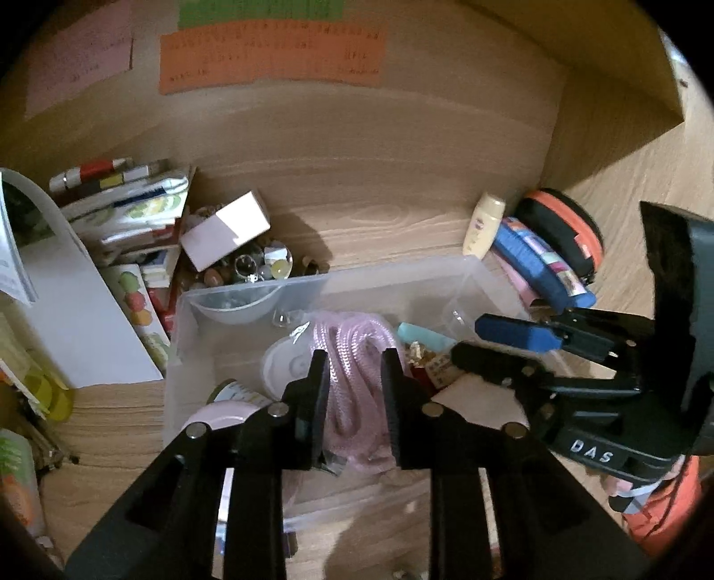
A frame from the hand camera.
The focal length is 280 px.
The spot at pixel (214, 419) sits 10.5 centimeters from the camera.
The camera sees the spot at pixel (480, 355) at a depth of 13.9 centimeters.
distance from the spot at pixel (145, 394) to the spot at pixel (349, 262) is roughly 27.8 centimeters
